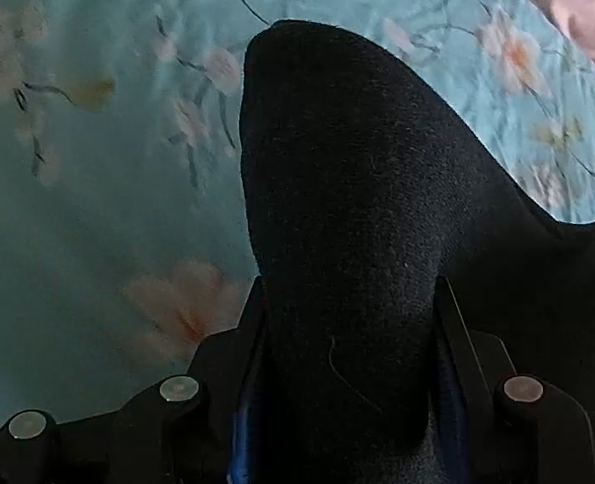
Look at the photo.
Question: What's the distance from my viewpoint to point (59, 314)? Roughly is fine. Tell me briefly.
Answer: Point (59, 314) sits 7 in from the camera.

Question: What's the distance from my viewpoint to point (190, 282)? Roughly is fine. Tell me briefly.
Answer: Point (190, 282) sits 9 in from the camera.

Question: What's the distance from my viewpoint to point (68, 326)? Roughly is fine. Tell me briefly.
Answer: Point (68, 326) sits 7 in from the camera.

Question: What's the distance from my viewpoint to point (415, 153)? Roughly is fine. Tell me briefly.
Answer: Point (415, 153) sits 4 in from the camera.

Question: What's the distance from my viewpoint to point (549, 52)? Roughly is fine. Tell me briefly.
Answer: Point (549, 52) sits 20 in from the camera.

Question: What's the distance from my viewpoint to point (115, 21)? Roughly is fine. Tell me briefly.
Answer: Point (115, 21) sits 10 in from the camera.

